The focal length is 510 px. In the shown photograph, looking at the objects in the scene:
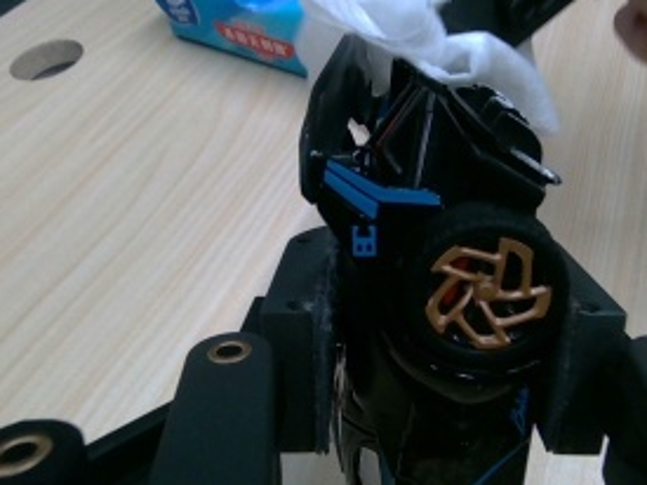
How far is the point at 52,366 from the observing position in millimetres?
225

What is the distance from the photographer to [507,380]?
76 mm

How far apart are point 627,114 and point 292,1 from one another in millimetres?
194

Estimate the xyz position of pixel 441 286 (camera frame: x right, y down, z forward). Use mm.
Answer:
(18, 6, 75)

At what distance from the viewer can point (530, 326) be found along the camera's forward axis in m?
0.075

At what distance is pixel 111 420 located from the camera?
0.207 meters

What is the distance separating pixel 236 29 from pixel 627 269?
0.255 m

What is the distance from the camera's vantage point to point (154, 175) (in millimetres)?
287

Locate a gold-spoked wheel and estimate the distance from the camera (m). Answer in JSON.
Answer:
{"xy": [464, 260], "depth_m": 0.075}

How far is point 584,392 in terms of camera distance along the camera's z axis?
0.072 m

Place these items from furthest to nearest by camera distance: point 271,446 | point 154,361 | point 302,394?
point 154,361 > point 302,394 > point 271,446

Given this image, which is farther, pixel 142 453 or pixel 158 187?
pixel 158 187

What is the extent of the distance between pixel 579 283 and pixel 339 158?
0.042 m

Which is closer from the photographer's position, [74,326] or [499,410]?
[499,410]

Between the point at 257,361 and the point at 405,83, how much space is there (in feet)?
0.162

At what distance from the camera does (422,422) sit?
0.082 meters

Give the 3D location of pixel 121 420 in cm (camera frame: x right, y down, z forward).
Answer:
(-7.7, 6.8, 20.6)

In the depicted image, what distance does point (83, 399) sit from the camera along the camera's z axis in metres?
0.213
